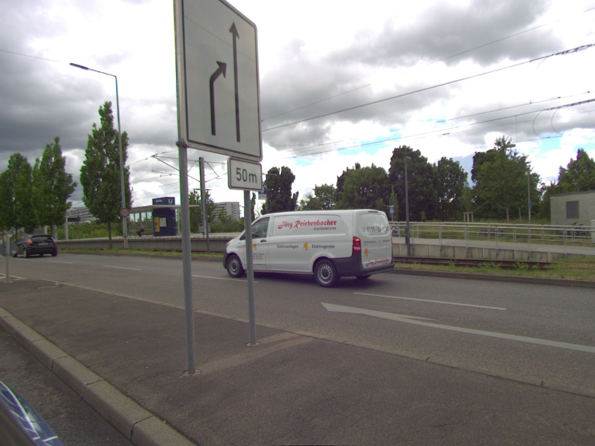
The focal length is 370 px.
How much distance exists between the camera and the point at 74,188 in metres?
34.9

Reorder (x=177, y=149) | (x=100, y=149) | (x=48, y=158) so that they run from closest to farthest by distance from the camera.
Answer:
(x=177, y=149), (x=100, y=149), (x=48, y=158)

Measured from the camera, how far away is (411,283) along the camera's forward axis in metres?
9.27

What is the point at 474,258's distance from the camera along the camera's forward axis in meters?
15.8

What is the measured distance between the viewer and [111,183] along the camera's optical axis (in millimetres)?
26059

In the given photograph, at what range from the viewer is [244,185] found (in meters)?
4.19

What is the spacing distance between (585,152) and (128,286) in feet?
155

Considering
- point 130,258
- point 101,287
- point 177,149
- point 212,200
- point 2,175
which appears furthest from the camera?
point 212,200

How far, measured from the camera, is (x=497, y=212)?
127ft

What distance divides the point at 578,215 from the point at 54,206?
140 feet

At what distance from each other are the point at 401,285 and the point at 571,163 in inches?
1680

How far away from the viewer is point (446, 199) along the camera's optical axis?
4729 centimetres

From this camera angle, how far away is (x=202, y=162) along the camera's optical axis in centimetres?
3152

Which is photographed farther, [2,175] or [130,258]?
[2,175]

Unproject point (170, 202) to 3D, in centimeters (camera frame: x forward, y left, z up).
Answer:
(3511, 1171, 185)

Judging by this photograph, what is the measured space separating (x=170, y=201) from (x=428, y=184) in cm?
2869

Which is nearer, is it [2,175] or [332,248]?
[332,248]

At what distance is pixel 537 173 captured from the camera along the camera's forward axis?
32948mm

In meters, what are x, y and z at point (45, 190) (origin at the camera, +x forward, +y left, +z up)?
(32.79, 21.51, 2.74)

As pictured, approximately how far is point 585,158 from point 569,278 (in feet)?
133

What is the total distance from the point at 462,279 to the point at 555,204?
85.9 feet

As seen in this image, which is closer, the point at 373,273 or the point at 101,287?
the point at 373,273

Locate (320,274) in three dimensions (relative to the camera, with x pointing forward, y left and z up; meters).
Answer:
(9.08, -0.58, -1.23)
